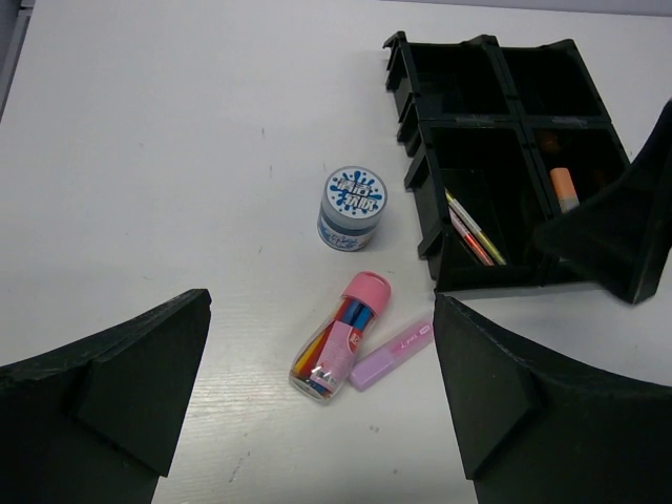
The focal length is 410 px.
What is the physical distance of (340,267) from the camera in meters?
0.446

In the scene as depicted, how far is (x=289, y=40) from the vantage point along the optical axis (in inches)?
22.75

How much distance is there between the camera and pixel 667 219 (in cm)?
19.0

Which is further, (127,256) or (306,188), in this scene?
(306,188)

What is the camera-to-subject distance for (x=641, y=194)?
8.03 inches

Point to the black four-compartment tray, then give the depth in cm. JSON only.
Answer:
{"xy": [436, 275], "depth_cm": 43.6}

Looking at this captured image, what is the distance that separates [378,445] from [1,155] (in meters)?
0.503

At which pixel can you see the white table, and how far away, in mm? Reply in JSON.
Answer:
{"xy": [159, 158], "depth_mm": 474}

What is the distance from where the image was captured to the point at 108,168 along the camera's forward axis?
0.460m

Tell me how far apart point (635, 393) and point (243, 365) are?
14.45 inches

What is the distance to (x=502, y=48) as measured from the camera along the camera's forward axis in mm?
545

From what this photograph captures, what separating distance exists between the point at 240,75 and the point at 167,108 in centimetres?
10.6

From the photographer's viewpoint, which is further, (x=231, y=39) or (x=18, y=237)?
(x=231, y=39)

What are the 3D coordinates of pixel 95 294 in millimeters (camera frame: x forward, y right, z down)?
(402, -237, 38)

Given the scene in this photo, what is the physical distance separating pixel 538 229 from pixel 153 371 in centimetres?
24.7

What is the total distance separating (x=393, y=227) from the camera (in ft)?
1.560

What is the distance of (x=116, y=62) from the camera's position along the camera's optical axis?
523 mm

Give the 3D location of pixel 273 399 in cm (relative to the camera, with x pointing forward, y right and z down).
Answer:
(38.3, -5.8, 13.4)

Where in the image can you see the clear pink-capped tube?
(341, 347)
